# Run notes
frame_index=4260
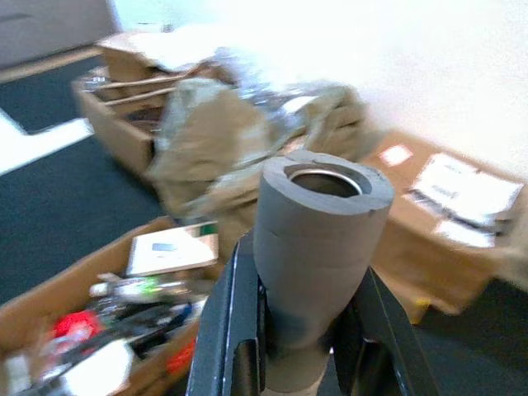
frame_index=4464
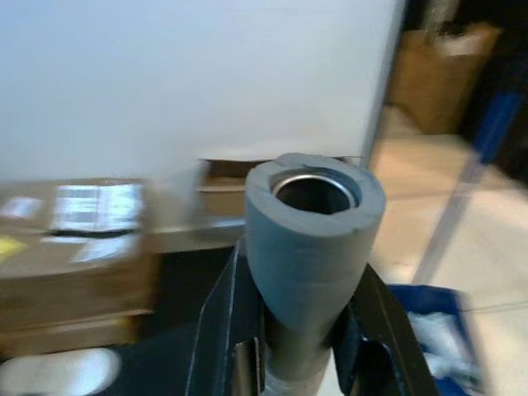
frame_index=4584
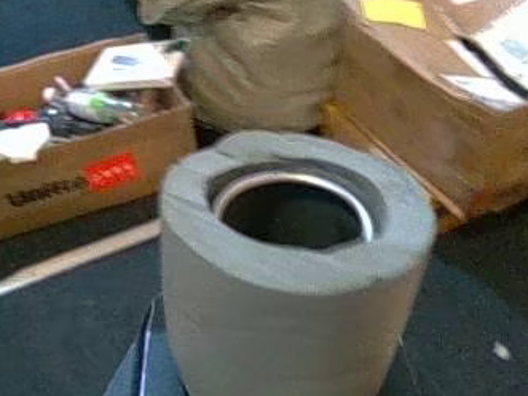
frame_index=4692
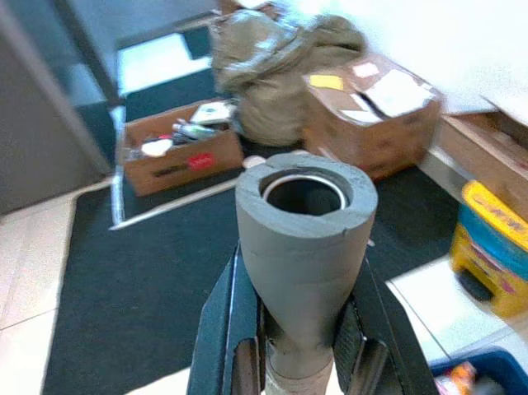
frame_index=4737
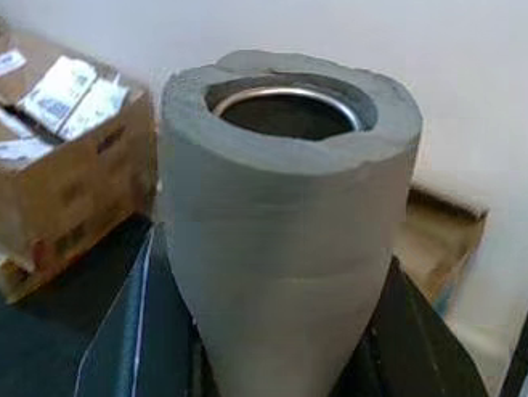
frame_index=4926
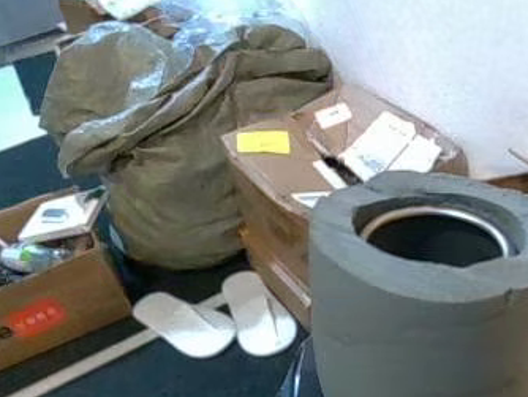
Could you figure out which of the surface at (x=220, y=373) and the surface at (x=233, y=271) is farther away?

The surface at (x=233, y=271)

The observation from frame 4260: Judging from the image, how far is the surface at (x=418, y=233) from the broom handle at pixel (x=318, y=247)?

Around 686 mm

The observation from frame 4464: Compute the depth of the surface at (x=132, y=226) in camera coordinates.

Around 779 mm

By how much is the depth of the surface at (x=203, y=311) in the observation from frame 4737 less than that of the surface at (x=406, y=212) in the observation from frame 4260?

641 mm

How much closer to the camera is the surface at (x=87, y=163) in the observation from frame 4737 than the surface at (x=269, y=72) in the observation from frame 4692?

187 mm

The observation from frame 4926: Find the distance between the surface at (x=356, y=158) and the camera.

Around 1121 mm

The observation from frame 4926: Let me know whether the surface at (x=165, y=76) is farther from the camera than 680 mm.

Yes

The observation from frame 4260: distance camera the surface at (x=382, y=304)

Around 72 mm

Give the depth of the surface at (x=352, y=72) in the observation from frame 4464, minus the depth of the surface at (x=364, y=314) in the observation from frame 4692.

744 mm

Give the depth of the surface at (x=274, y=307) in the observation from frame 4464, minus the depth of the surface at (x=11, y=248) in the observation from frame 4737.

-915 mm

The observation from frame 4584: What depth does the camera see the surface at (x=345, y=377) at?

Around 65 mm

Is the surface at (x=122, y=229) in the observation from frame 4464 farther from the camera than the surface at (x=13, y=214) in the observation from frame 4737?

No

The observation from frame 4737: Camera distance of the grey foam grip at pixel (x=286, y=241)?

Around 61 mm

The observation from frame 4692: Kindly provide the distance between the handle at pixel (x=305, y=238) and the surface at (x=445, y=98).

Around 1056 mm

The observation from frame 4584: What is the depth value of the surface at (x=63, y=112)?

Around 1197 mm

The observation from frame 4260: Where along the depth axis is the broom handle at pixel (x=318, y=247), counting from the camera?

Around 60 mm

